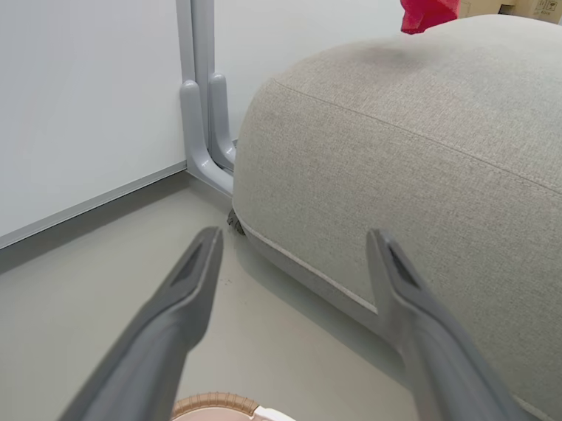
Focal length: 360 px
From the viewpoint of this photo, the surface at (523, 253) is 0.32 metres away.
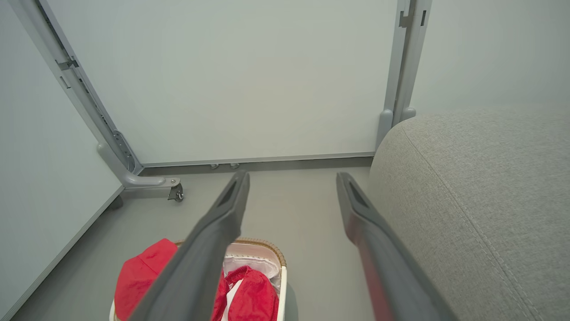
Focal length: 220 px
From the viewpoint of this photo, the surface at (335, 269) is 0.57 metres away.
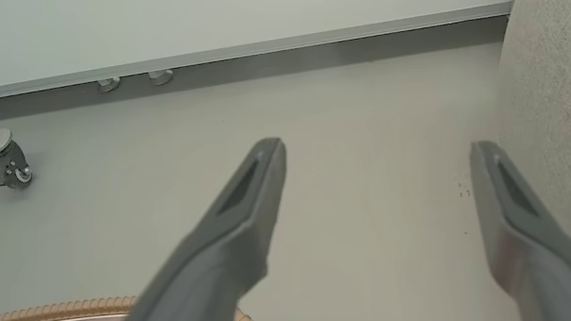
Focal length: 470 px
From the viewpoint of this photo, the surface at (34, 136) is 0.86 metres away.
